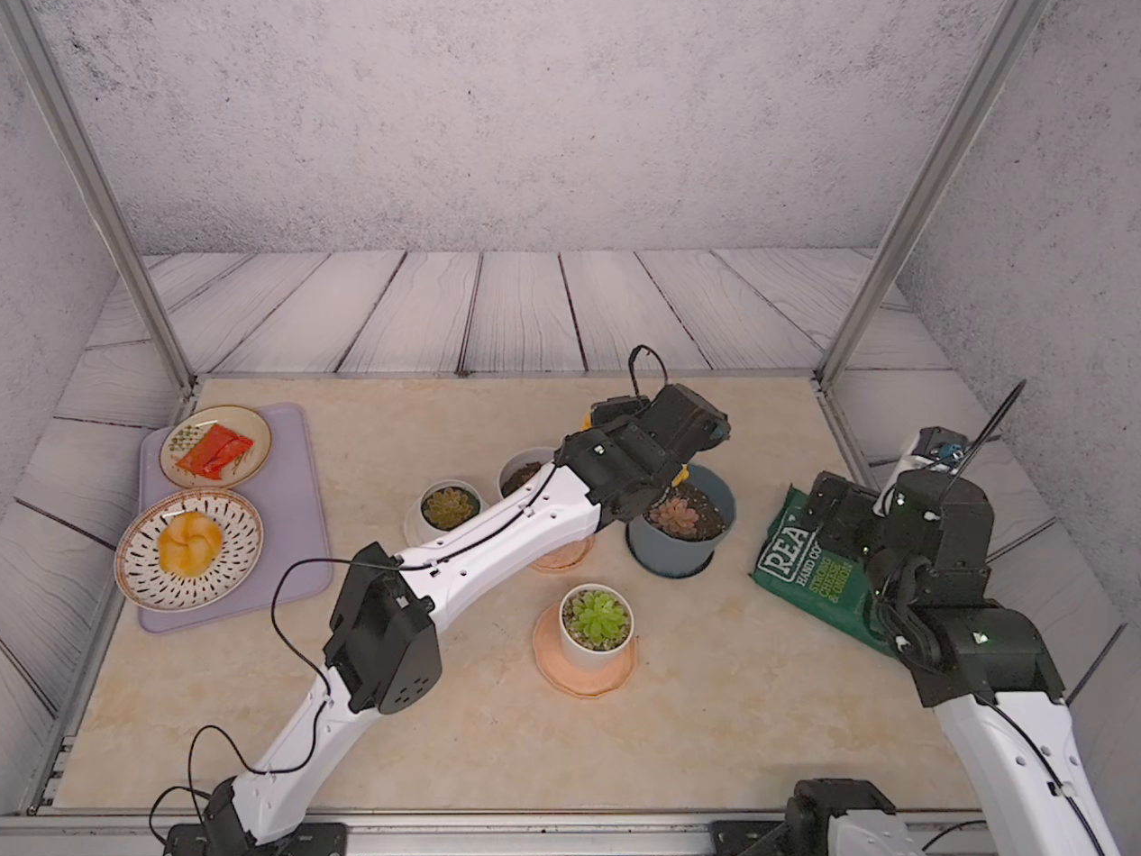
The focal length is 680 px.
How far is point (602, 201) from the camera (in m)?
1.012
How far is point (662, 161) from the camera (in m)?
0.969
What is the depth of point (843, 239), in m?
1.066
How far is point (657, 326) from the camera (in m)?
1.189
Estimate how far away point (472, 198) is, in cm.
101.3
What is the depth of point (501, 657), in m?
0.900
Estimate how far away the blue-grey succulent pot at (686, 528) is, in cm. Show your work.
Physical size ≈ 16.9 cm
Opposite edges: (642, 572), (730, 484)
Apparent size = √((730 − 642)² + (572 − 484)²) = 124 px
Distance from the camera = focal length × physical size / apparent size = 680 × 16.9 / 124 = 92.7 cm
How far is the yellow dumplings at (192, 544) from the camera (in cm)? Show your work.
Physical size ≈ 9.7 cm
Opposite edges: (192, 511), (192, 578)
Apparent size = 578 − 511 = 67 px
Distance from the camera = focal length × physical size / apparent size = 680 × 9.7 / 67 = 98.4 cm
